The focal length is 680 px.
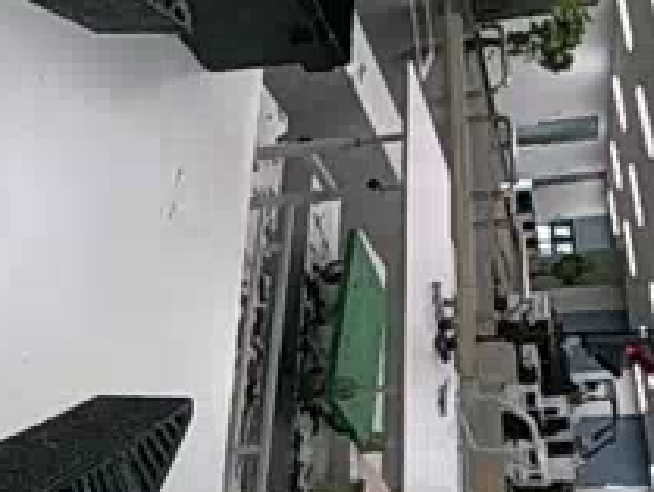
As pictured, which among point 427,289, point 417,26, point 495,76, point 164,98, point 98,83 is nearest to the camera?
point 98,83

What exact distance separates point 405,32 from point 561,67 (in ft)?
8.764

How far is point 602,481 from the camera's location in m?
11.341

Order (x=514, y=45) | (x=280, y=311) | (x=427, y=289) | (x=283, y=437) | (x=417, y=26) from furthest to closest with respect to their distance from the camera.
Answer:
1. (x=514, y=45)
2. (x=417, y=26)
3. (x=283, y=437)
4. (x=280, y=311)
5. (x=427, y=289)

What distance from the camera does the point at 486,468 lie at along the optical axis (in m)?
7.146

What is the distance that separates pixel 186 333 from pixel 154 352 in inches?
1.90

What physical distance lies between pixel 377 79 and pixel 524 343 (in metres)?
4.708

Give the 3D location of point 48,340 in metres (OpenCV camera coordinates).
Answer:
(-0.177, 0.060, 0.474)

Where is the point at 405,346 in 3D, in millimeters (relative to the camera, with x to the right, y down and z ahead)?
(170, 212, 1451)

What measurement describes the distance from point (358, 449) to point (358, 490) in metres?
0.165

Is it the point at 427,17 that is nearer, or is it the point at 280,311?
the point at 280,311

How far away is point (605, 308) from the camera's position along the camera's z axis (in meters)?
11.049

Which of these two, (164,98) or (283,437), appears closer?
(164,98)

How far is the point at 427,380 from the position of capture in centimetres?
159.9

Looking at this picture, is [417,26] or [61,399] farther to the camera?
[417,26]

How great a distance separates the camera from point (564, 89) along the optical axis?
1006.8 cm

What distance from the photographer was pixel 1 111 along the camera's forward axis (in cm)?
45.6

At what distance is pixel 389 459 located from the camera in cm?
341.5

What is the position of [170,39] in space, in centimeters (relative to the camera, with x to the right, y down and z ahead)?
(-14.1, -19.1, 64.5)

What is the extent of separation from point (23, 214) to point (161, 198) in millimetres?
156

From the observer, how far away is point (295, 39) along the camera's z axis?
2.078 feet

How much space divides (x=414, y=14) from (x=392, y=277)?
13.495 ft

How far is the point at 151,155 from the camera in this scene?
1.979ft
